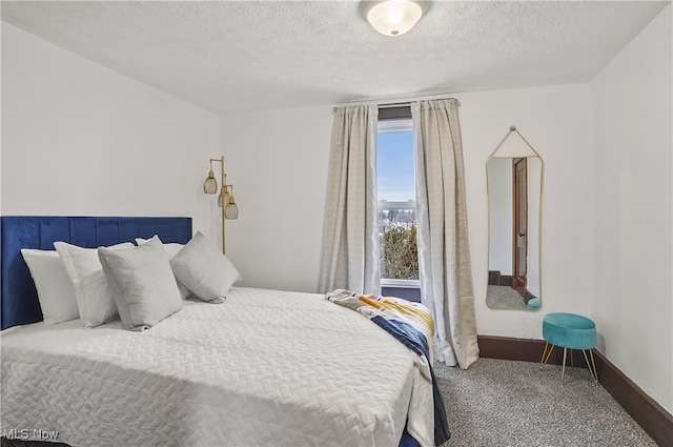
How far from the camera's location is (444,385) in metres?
2.71

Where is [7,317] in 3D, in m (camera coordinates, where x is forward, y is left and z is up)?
(2.05, 1.91, -0.54)

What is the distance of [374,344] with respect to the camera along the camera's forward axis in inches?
71.1

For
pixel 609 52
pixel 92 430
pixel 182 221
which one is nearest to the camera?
pixel 92 430

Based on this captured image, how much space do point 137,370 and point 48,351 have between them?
564 mm

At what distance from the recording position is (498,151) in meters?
3.20

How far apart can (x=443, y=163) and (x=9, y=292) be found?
3244 millimetres

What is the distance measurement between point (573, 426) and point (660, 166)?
1.61 m

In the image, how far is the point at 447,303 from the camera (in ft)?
10.5

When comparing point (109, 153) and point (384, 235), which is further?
point (384, 235)

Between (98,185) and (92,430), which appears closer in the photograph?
(92,430)

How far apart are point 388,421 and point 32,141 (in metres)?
2.60

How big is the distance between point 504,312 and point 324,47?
2701mm

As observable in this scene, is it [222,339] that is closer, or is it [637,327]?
[222,339]

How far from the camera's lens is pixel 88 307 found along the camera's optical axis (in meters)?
2.06

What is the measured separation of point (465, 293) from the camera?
3188 mm

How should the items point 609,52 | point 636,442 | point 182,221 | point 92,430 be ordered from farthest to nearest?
point 182,221 > point 609,52 > point 636,442 > point 92,430

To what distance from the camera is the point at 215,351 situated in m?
1.72

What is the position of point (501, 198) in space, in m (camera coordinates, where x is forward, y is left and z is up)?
(3.21, -1.50, 0.23)

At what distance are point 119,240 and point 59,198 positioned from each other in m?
0.51

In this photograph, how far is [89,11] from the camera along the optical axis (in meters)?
1.96

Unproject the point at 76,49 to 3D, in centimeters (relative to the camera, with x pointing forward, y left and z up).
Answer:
(241, 177, 118)

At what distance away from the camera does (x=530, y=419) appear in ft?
7.26
